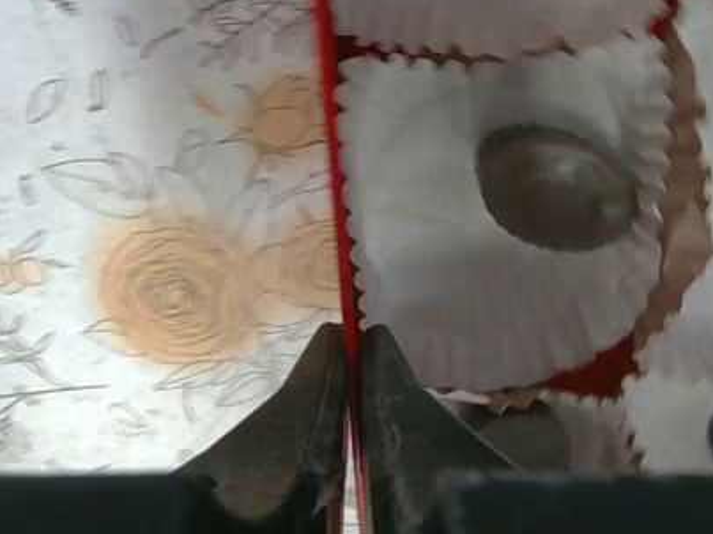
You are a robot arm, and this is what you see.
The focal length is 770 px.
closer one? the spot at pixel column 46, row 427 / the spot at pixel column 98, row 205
spot at pixel column 98, row 205

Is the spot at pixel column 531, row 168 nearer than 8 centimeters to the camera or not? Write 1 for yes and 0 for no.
0

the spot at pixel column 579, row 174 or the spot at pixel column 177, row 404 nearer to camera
spot at pixel column 579, row 174

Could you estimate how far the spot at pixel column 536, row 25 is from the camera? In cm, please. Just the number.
15.8

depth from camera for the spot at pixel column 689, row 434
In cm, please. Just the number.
20.4

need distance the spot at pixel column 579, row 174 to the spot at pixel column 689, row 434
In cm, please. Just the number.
8.8

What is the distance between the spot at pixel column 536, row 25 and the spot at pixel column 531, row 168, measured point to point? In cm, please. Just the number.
3.0

